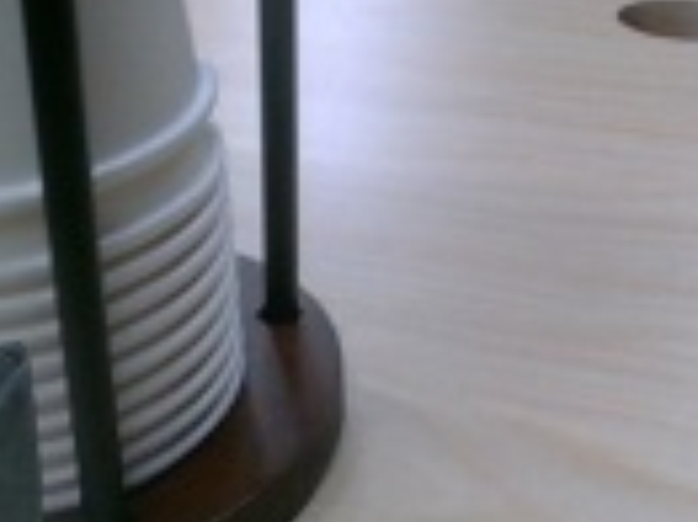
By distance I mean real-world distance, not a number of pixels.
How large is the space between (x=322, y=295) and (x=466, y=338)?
3.6 centimetres

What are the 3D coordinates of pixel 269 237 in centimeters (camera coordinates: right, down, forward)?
(-1.5, -0.4, 22.1)

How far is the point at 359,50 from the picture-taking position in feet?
1.30

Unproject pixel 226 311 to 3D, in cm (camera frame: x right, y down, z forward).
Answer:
(-2.1, 0.9, 20.0)

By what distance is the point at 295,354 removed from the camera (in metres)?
0.22

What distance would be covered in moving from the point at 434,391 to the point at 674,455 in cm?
4.7

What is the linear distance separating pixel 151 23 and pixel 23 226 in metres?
0.03

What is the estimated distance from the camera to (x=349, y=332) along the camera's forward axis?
24.4cm

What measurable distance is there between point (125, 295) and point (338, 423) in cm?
5.1

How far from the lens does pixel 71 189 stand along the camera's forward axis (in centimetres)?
14.8

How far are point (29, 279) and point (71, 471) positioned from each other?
0.112ft

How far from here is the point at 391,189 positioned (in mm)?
303

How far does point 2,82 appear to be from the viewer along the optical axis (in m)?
0.15

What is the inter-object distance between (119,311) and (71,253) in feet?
0.07

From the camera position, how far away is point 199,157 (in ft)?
0.59

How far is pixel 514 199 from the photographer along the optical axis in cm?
29.7

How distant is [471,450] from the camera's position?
0.21 metres

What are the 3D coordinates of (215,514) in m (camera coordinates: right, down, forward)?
(-0.021, 0.039, 0.178)
